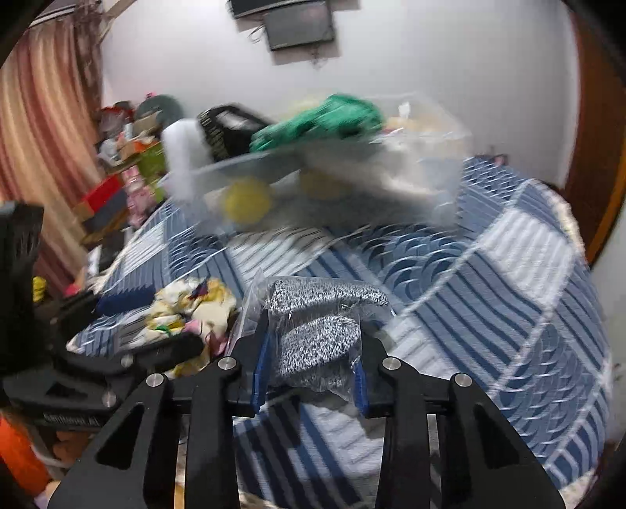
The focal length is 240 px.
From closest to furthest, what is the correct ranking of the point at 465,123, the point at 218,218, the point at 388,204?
the point at 388,204 < the point at 218,218 < the point at 465,123

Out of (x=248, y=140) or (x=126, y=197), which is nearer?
(x=248, y=140)

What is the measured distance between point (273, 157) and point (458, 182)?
11.4 cm

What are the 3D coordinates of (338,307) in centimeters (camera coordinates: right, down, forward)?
(1.4, 2.1, 10.5)

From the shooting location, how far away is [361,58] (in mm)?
1011

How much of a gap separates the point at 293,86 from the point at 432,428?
1619 mm

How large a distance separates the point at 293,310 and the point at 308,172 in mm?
86

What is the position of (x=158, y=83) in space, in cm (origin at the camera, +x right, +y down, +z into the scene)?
(-111.8, -134.0, 120.0)

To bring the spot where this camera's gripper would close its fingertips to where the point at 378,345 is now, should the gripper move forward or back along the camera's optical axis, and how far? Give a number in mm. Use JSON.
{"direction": "back", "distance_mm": 42}

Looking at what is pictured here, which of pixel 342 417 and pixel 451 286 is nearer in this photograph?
pixel 342 417

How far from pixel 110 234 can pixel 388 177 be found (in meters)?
0.939

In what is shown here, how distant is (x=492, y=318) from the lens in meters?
0.103

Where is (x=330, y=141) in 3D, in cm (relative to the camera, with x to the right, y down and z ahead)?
(1.3, -6.6, 12.2)

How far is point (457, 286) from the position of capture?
122 millimetres

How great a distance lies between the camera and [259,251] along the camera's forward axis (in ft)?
0.618

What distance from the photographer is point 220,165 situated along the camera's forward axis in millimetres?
150

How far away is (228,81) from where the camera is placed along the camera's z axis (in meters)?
1.216

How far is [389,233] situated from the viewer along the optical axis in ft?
0.524

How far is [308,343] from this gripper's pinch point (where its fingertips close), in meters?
0.035

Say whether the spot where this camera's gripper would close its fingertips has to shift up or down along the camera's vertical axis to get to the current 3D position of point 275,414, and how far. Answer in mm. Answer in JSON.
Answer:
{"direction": "down", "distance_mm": 41}

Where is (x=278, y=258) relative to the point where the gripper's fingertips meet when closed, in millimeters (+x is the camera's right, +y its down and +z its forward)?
(-21, -38, 48)

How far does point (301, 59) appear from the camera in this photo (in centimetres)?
107.3

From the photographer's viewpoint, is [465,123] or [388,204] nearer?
[388,204]

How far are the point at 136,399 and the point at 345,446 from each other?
0.291 feet

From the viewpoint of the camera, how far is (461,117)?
3.628ft

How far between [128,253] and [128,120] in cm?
185.1

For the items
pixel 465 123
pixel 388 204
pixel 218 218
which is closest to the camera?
pixel 388 204
